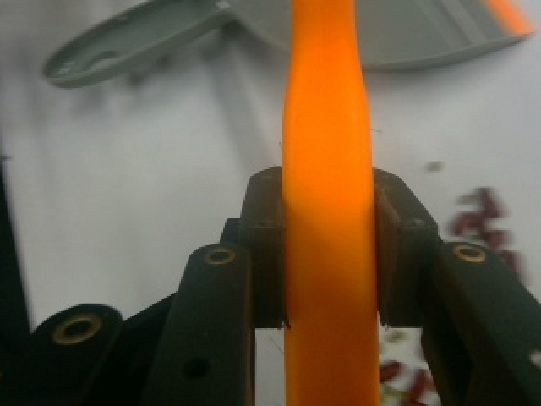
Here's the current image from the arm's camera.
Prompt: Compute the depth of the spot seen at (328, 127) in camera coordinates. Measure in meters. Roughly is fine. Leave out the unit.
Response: 0.08

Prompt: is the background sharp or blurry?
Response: pretty blurry

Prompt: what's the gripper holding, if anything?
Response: it's holding a long orange thing that looks like a handle.

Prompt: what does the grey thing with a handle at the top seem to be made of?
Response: it looks like it's made of plastic.

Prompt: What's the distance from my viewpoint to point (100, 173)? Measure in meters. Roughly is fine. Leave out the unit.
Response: 0.22

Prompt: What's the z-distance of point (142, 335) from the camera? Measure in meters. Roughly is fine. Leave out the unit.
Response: 0.07

